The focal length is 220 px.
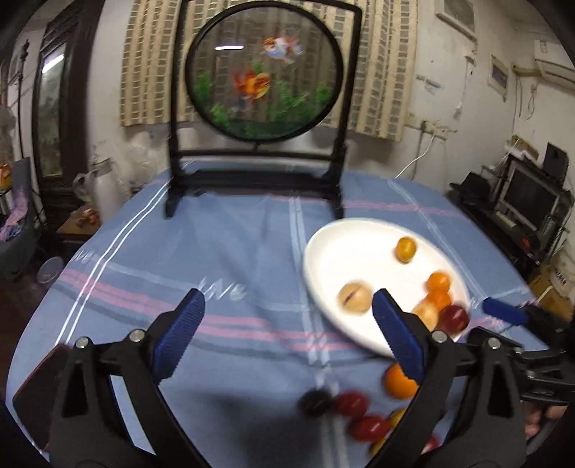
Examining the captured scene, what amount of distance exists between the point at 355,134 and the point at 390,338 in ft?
3.622

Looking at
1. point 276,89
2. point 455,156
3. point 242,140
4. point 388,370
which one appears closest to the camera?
point 388,370

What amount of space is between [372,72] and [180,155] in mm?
847

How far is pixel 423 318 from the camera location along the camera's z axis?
0.646 ft

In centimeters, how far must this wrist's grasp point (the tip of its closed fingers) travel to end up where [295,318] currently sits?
12.3

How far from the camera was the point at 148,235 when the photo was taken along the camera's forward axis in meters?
0.312

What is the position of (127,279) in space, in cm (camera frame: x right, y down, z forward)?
(-21.2, 6.7, 23.1)

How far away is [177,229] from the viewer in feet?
1.120

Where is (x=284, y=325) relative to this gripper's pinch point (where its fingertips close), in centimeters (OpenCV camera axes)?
(-0.3, 7.0, 9.3)

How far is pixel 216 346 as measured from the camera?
0.628ft

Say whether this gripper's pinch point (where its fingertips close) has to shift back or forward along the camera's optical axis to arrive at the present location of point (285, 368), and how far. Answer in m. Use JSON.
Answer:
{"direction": "forward", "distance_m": 0.048}

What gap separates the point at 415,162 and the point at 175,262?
125.1 cm

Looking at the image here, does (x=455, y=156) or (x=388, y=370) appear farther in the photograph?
(x=455, y=156)

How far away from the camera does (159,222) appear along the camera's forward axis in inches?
13.75

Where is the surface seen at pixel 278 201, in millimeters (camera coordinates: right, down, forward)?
(-18, -55, 456)

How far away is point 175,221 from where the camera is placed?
35.9 cm

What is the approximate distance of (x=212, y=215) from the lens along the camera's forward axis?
1.260ft

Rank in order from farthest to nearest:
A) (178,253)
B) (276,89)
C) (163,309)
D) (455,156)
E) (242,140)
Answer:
(455,156), (242,140), (276,89), (178,253), (163,309)

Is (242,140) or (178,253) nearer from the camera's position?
(178,253)

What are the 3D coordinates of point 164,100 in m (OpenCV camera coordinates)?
(-0.588, -0.606, 0.804)

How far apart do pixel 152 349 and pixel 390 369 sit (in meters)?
0.207

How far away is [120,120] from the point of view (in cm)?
80.7

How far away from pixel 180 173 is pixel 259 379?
40.0cm

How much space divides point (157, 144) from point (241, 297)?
111.5 centimetres

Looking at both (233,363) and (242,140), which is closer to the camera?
(233,363)

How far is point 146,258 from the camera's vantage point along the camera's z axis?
272mm

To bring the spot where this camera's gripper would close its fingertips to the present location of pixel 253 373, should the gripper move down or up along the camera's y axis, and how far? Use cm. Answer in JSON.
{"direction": "down", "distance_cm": 10.1}
